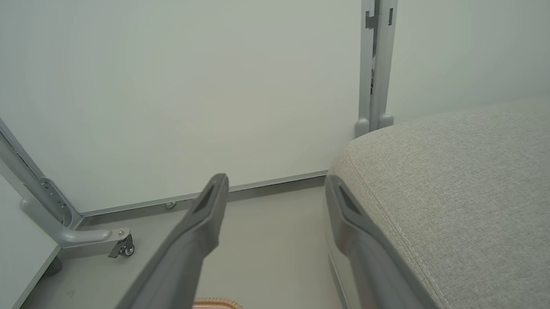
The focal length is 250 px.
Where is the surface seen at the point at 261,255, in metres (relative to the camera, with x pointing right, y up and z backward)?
(-0.036, -0.270, -0.640)

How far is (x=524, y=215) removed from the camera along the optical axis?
22.0 cm

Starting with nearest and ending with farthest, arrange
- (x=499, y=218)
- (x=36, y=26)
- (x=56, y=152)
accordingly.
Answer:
1. (x=499, y=218)
2. (x=36, y=26)
3. (x=56, y=152)

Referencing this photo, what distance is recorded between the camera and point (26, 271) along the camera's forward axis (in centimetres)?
55.9

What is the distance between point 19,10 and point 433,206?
2.753 feet

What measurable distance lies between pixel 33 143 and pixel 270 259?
737 millimetres

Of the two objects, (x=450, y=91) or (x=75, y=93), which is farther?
(x=450, y=91)

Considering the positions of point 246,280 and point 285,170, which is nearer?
point 246,280

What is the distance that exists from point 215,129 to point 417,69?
22.10 inches

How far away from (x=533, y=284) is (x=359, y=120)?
55.7cm

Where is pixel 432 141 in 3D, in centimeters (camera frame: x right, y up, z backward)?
(22.4, 1.9, -34.8)

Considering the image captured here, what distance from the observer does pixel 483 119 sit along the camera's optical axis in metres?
0.367

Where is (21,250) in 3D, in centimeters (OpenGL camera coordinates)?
(-64.2, -24.2, -55.8)

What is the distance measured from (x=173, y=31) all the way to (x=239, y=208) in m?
0.540

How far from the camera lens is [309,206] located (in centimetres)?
76.6

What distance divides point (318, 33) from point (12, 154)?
87.2 centimetres

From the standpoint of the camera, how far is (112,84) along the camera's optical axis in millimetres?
587

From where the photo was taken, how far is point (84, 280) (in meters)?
0.654

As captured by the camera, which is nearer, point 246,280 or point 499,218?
point 499,218

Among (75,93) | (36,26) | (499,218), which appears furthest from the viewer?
(75,93)

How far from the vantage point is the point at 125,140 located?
0.667 m

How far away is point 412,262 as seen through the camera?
0.237 meters

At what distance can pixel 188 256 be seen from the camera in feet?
0.232
